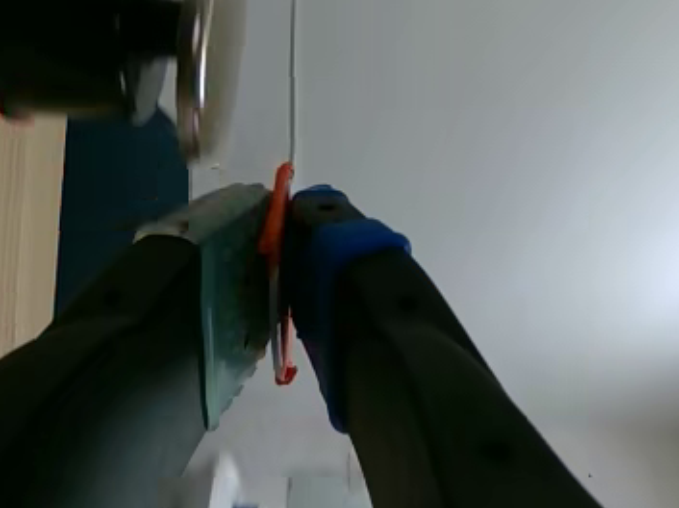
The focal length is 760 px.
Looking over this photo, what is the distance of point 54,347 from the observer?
8.0 centimetres

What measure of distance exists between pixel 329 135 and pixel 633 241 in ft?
2.535

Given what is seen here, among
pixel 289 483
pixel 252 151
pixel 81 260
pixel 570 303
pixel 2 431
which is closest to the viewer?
pixel 2 431

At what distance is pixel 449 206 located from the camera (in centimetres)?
164.7

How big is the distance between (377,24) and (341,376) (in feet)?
3.841

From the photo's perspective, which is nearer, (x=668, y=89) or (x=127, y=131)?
(x=127, y=131)

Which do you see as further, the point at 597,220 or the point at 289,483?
the point at 289,483

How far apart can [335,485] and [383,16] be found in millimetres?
2112

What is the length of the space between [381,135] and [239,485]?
164.6cm

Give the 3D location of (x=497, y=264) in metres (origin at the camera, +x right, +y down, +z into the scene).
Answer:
(0.389, 0.024, 1.863)

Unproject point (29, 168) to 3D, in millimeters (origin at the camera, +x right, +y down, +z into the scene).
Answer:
(-187, -52, 454)

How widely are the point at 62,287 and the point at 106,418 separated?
1.740 feet

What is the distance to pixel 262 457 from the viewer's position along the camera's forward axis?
9.406ft

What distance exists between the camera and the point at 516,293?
6.548 ft

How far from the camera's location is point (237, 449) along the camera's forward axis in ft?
9.398

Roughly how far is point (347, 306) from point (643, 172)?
1.538 meters

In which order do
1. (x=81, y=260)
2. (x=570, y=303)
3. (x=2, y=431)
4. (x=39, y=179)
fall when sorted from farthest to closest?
(x=570, y=303) > (x=81, y=260) > (x=39, y=179) > (x=2, y=431)

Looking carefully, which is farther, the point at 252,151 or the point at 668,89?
the point at 252,151

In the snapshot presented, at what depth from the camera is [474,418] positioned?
7.2cm

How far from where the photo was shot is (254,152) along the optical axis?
5.031ft

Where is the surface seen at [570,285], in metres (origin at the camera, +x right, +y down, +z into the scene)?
(0.590, 0.079, 1.928)

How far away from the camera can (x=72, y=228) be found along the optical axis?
22.25 inches

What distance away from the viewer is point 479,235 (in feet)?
5.719
